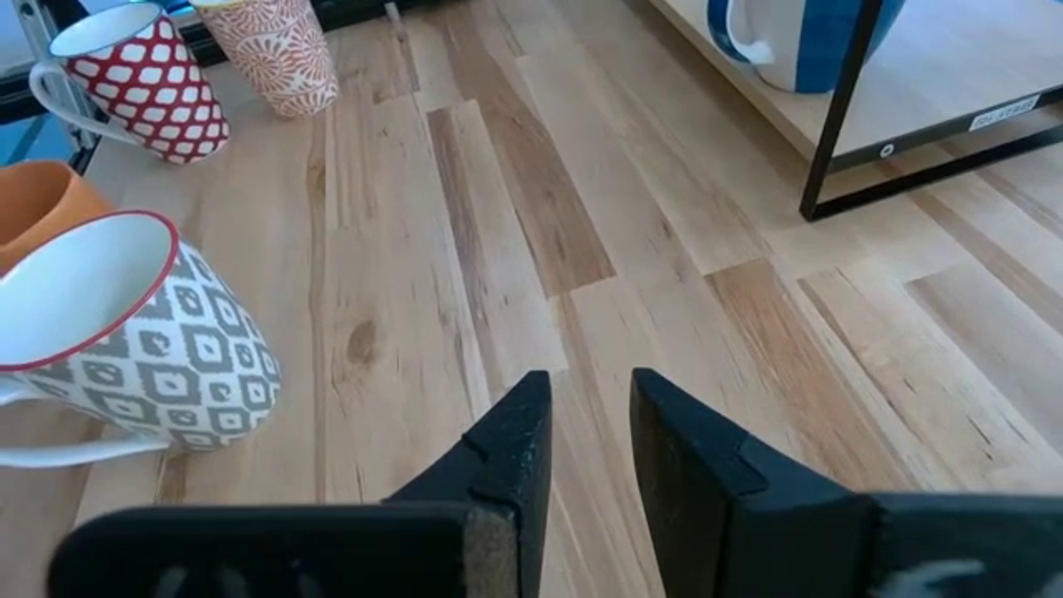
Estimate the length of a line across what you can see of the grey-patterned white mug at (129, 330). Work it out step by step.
True size ~ 11.4 cm
Edge pixels: (117, 213), (143, 451)
Size in pixels = sqrt((143 - 117)**2 + (451 - 213)**2) = 239 px
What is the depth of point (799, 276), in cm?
29.4
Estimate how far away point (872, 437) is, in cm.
23.5
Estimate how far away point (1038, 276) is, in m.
0.270
